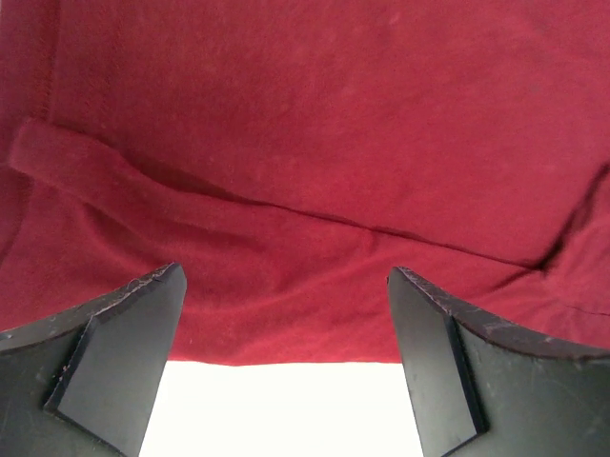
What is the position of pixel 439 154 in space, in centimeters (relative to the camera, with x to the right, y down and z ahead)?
(8.6, -4.7, 22.7)

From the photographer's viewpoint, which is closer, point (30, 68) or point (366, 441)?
point (30, 68)

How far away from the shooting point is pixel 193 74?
0.16m

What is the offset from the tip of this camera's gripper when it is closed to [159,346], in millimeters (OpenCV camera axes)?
(-41, 22, -24)

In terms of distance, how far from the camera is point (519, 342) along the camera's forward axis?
0.07 meters

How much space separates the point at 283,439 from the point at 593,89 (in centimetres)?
34.0

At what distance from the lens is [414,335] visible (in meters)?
0.12

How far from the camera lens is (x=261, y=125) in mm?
181

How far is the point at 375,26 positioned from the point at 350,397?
268 millimetres

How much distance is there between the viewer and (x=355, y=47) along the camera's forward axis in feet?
0.59

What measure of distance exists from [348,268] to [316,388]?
11.3cm

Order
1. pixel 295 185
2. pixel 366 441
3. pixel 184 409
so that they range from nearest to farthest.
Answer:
pixel 295 185 < pixel 184 409 < pixel 366 441

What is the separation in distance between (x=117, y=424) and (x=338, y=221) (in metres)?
0.16

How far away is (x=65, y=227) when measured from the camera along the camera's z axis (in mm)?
165

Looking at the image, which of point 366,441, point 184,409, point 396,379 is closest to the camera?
point 184,409

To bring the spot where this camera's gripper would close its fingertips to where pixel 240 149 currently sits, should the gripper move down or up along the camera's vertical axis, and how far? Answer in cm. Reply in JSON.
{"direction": "up", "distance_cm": 5.7}

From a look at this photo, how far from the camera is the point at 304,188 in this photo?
0.20 meters

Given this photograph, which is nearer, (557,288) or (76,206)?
(76,206)

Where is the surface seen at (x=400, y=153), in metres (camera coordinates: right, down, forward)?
(0.060, -0.046, 0.217)

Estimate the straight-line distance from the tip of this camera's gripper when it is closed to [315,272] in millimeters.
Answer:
75

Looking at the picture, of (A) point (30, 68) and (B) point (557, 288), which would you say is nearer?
(A) point (30, 68)

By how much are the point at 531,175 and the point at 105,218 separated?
272 mm

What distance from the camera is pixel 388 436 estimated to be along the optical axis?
35.7 cm

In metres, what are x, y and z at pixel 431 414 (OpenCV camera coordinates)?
(0.036, 0.050, 0.101)

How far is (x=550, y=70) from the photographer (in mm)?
227

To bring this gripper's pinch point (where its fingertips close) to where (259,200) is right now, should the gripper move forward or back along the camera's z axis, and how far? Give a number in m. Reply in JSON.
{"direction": "forward", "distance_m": 0.049}

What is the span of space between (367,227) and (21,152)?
0.581 ft
